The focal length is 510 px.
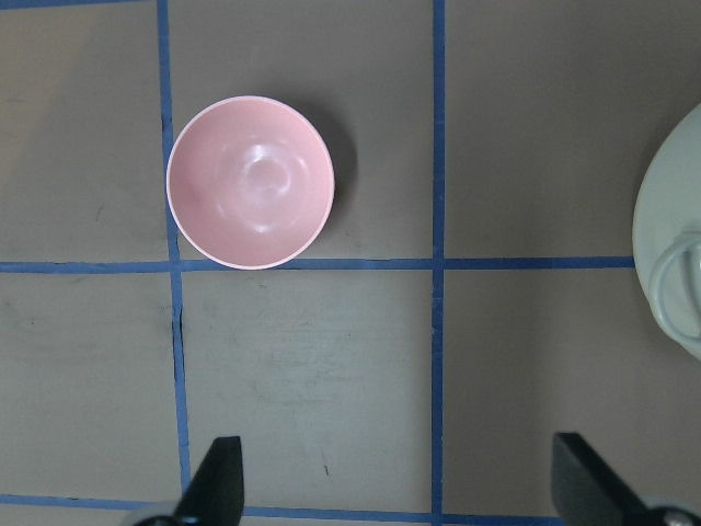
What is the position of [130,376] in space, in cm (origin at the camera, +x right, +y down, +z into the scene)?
(-21.5, 11.0, 48.6)

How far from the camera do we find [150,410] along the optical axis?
48.7cm

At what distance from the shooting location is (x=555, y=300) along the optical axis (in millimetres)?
442

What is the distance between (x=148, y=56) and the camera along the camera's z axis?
0.453 m

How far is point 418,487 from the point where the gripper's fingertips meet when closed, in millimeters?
349

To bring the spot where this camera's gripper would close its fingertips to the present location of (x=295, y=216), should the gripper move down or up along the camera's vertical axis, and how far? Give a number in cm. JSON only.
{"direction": "up", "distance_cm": 9.9}

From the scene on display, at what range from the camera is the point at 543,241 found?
1.437ft

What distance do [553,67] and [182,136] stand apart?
31.0cm

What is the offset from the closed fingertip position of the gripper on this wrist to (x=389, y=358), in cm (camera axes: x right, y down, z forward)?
(1.9, 3.0, 30.1)

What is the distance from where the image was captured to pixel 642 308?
43.6cm

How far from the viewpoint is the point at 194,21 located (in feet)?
1.462

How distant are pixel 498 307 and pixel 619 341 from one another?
108 millimetres

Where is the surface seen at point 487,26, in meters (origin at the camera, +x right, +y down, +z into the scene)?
(0.111, -0.197, 0.424)

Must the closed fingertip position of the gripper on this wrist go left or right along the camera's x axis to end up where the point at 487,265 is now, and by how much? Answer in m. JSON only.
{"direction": "right", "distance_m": 0.104}

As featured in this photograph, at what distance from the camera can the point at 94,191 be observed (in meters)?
0.470

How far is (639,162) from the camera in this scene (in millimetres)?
425

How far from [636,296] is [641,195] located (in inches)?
3.47

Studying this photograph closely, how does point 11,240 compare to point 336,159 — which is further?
point 11,240

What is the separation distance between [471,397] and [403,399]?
2.41 inches

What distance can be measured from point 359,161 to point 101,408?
344mm

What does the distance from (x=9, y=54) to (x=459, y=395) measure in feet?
1.699

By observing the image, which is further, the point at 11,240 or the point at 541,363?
the point at 11,240

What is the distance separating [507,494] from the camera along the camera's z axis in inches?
18.29

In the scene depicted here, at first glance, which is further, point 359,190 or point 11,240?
point 11,240

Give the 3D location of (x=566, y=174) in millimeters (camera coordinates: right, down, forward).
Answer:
(180, -74, 431)
